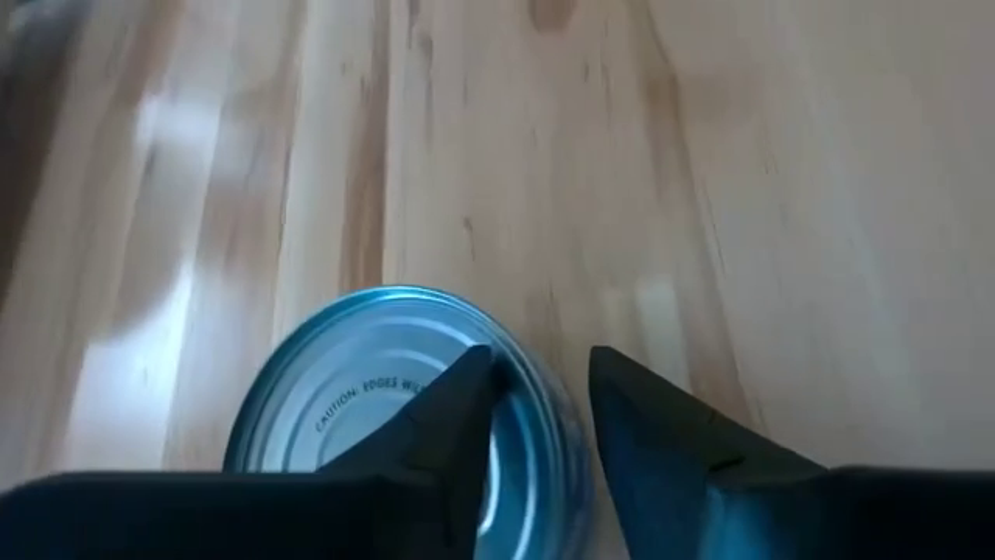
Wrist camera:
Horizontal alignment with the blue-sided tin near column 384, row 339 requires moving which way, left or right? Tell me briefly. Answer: Left!
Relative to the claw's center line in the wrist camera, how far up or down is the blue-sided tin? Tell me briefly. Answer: A correction of 0.7 cm up.
